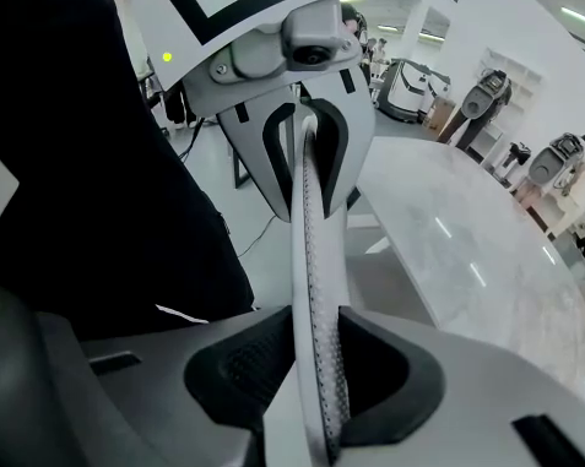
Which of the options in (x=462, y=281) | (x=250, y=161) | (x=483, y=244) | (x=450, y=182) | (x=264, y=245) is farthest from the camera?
(x=264, y=245)

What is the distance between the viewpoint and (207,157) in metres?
1.637

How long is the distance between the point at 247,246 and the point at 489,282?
1.119 m

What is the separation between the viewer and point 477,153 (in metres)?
2.309

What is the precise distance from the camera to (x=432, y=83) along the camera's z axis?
7.221ft

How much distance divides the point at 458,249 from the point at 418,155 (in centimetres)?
33.7

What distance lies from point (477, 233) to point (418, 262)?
0.692ft

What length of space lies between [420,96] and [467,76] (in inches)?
46.53

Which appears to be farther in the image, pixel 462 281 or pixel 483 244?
pixel 483 244

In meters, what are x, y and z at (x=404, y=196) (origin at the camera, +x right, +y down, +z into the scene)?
(0.222, -0.072, 0.323)

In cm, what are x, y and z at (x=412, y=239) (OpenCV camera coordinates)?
(19.3, 1.3, 26.2)

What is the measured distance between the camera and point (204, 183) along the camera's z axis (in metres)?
1.442

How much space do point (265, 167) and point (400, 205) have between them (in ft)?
0.925

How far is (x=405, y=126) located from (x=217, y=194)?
3.229 m

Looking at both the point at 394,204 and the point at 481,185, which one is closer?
the point at 394,204

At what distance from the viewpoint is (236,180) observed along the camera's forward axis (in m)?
1.315

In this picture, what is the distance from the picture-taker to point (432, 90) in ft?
7.517

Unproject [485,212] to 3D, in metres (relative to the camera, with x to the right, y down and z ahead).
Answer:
(0.488, -0.045, 0.322)

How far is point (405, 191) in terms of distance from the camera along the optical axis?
1.094ft

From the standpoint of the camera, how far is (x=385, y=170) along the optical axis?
14.54 inches

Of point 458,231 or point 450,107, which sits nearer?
point 458,231

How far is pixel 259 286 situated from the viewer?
40.32 inches

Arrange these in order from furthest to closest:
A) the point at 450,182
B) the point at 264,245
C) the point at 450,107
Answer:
the point at 450,107 > the point at 264,245 > the point at 450,182
